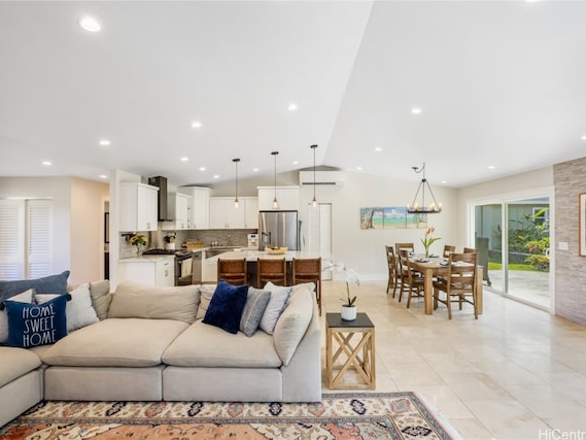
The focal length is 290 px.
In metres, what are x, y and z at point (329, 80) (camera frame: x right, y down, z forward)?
(0.37, -1.43, 2.98)

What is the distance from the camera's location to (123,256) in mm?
5157

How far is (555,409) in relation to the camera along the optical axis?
7.48 ft

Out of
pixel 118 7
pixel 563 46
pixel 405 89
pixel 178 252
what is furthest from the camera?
pixel 178 252

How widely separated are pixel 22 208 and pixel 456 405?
7.67 m

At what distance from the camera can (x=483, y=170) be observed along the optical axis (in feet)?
18.1

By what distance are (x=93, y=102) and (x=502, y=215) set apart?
22.9 ft

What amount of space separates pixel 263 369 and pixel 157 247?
5023 millimetres

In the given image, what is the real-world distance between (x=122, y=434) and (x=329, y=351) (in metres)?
1.66

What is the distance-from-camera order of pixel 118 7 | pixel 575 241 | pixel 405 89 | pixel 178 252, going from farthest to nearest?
pixel 178 252
pixel 575 241
pixel 405 89
pixel 118 7

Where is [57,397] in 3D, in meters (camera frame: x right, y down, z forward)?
(-1.92, 1.44, 2.37)

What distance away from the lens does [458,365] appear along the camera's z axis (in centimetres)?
301

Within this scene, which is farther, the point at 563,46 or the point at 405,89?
the point at 405,89

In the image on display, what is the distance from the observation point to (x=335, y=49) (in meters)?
2.43

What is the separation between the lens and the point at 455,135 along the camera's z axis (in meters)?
4.04

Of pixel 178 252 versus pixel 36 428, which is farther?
pixel 178 252

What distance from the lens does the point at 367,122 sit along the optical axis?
13.7 feet

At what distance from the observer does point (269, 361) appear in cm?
234

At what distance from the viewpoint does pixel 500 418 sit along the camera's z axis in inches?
86.1

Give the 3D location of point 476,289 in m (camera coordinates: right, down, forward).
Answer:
(2.93, 1.10, 4.64)

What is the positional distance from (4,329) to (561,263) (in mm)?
6910

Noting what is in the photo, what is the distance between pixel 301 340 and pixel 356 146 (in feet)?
13.4

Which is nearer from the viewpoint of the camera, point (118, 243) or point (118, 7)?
point (118, 7)
